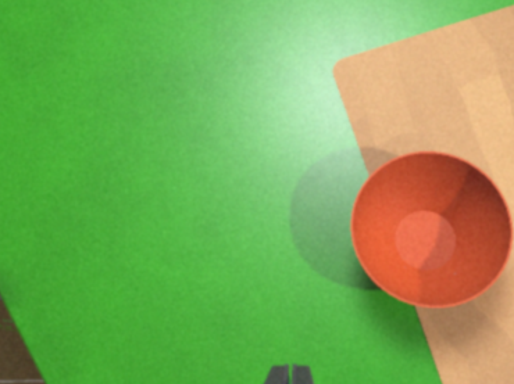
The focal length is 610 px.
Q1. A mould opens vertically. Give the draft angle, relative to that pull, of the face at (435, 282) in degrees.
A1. 42

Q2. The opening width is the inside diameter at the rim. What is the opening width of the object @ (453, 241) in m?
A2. 0.089

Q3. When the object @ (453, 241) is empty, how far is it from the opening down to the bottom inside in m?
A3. 0.039

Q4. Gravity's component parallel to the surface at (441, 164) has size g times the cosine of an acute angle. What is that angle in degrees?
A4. 22

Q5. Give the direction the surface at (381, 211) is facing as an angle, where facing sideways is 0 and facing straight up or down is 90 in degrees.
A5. 39

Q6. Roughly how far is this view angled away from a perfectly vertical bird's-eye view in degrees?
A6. 19

